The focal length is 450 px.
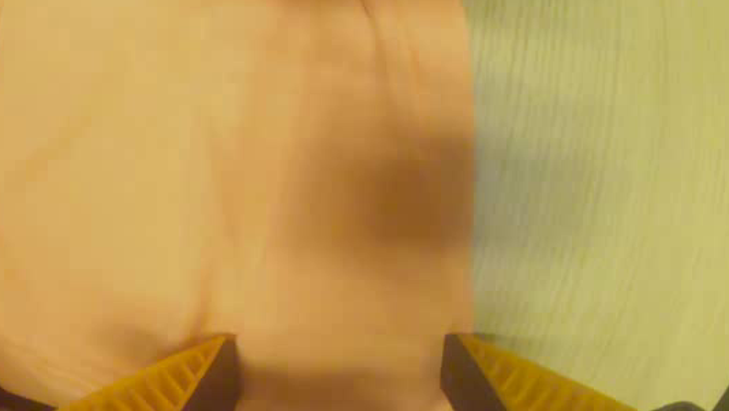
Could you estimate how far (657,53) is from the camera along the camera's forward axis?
13.2cm

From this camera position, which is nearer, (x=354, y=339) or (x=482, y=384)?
(x=482, y=384)

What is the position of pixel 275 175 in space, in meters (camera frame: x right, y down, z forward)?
(-0.027, -0.010, 0.131)

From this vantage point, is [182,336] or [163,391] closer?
[163,391]

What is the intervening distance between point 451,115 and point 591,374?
0.125 m

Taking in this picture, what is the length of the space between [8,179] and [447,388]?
18.1 cm

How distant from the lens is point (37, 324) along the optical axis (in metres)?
0.131

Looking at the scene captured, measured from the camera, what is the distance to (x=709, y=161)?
0.445 feet

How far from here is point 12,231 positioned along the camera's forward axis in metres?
0.128

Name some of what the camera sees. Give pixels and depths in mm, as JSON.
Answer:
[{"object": "shirt", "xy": [195, 66], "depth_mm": 126}]

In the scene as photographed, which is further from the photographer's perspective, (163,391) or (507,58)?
(507,58)

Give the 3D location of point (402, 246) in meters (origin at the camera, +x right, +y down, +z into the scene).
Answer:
(0.012, 0.014, 0.134)

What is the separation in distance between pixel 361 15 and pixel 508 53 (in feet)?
0.167

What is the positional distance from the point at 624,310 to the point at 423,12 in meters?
0.141

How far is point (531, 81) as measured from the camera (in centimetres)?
13.2

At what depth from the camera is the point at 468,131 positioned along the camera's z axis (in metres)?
0.133

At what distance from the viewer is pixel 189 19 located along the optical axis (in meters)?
0.125

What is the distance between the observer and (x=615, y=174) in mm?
135
